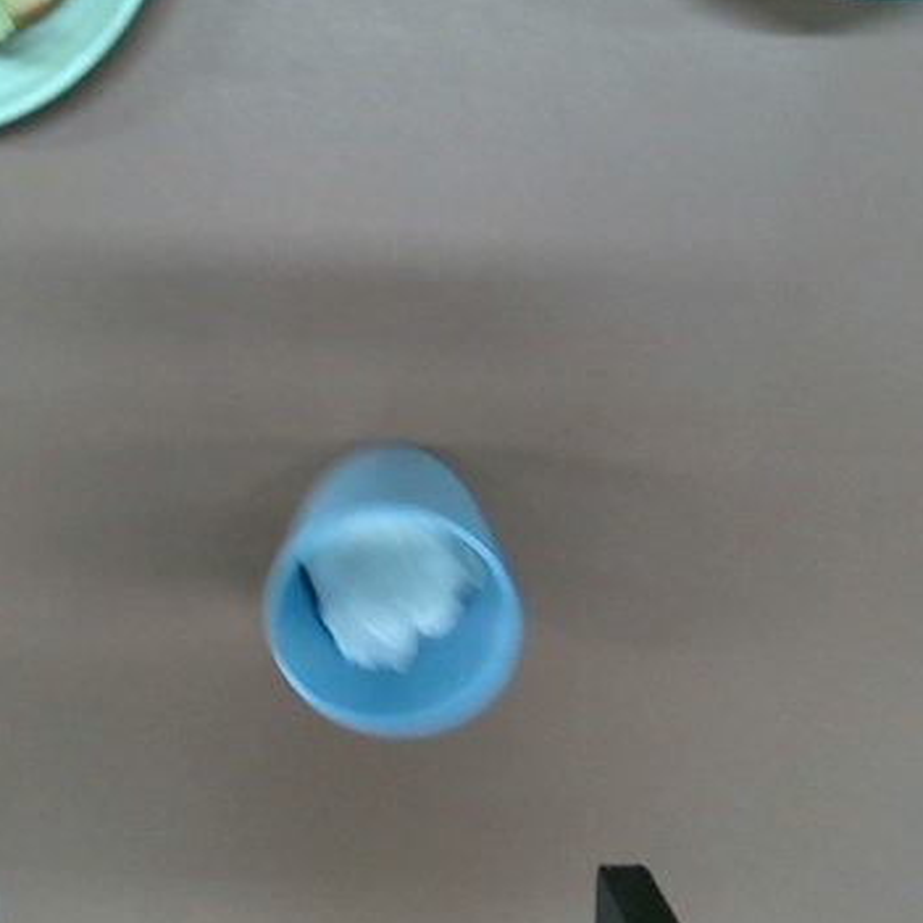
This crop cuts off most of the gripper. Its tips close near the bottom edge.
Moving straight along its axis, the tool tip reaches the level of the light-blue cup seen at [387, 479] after 7.6 in.
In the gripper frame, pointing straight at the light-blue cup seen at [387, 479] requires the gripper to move up.
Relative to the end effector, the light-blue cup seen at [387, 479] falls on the right.
